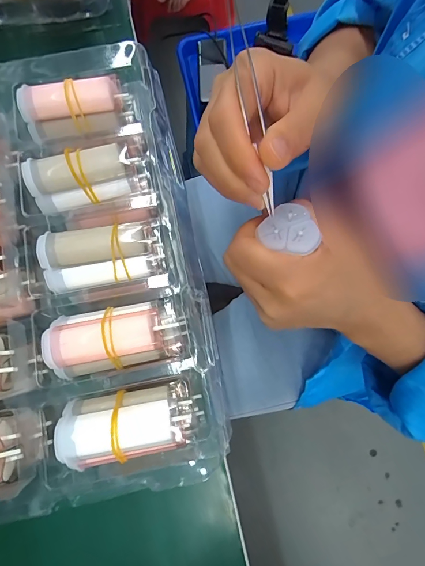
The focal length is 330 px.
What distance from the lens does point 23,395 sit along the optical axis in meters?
0.220

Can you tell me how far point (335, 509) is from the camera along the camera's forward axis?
2.618 feet

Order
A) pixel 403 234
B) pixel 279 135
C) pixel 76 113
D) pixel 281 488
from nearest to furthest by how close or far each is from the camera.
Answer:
pixel 279 135 → pixel 76 113 → pixel 403 234 → pixel 281 488

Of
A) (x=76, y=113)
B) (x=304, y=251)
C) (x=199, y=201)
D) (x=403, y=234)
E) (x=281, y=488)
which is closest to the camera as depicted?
(x=304, y=251)

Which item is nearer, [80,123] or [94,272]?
[94,272]

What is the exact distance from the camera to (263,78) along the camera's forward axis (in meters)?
0.177

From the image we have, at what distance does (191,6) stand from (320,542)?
5.016 feet

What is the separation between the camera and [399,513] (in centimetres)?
77.7

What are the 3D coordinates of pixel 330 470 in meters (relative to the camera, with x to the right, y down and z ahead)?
(0.296, 0.471, 0.820)

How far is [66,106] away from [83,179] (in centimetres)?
5.4

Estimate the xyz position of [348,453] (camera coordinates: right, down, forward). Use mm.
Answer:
(343, 430, 825)

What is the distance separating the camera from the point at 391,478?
0.801 meters

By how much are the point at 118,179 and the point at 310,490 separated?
889mm

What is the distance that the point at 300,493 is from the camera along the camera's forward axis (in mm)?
807

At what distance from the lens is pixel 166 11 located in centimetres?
103.0

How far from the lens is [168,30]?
3.473ft

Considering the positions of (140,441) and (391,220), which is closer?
(140,441)

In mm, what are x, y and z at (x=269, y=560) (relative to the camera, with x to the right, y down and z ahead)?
(128, 630, 740)

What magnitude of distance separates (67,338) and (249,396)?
24.9 cm

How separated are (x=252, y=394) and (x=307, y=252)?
0.763 feet

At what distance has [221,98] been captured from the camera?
166 millimetres

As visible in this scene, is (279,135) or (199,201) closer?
(279,135)

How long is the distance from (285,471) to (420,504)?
31.8 cm
